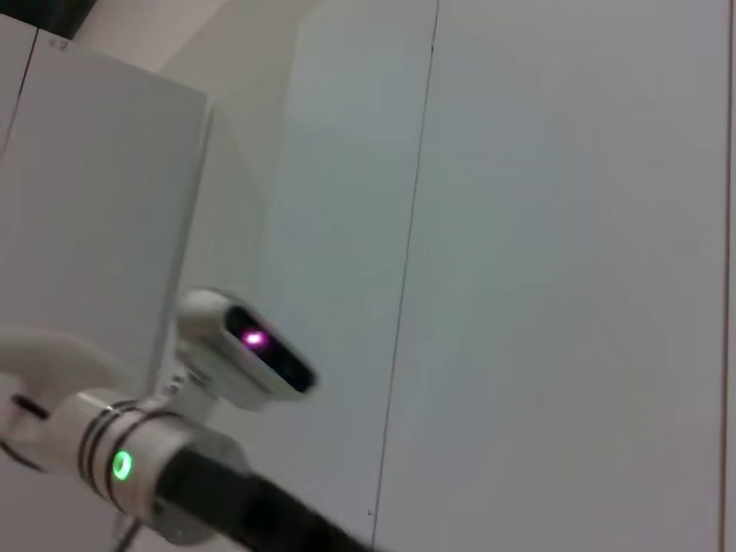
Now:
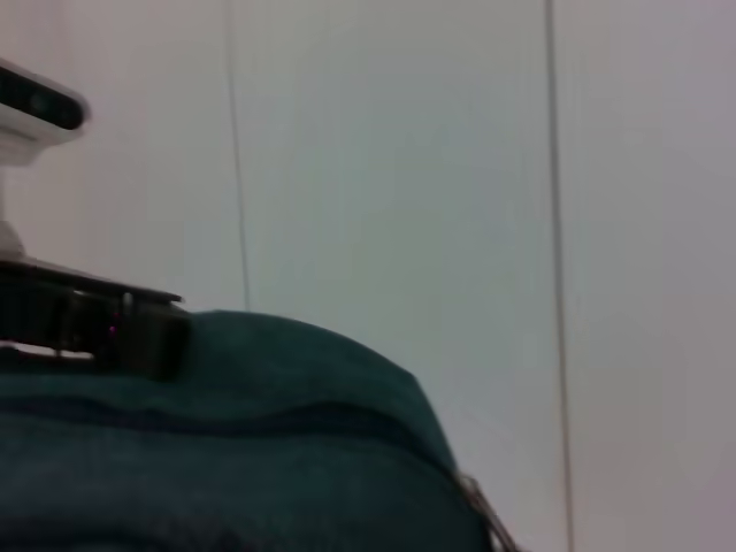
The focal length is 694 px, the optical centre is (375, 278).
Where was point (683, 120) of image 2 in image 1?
out of view
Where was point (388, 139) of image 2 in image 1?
[557, 391]
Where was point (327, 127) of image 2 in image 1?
[496, 367]
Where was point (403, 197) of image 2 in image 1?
[566, 450]
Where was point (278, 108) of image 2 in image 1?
[451, 341]
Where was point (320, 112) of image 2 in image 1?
[491, 352]
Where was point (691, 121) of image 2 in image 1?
out of view
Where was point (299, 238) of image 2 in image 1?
[451, 467]
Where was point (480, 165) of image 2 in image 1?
[652, 436]
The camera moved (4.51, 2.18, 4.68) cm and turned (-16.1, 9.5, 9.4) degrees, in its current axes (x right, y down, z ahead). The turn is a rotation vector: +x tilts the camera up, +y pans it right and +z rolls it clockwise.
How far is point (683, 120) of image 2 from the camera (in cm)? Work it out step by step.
Same point in image 1: out of view, so can't triangulate
Estimated depth ≈ 43.5 cm
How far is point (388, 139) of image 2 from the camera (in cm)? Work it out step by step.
Same point in image 1: (557, 391)
Lens distortion: small
Corrected for the turn = (557, 391) rotated by (16.1, -9.5, -9.4) degrees = (437, 174)
Parallax in x = 437 - 388 = 49 px
Pixels from centre = 437 - 375 = 62 px
Depth = (focal length × move right - pixels from centre × move ahead) / parallax = (694 × 4.51 - 62 × 4.68) / 49 = (3129.94 - 290.16) / 49 = 2839.78 / 49 = 58.0 cm
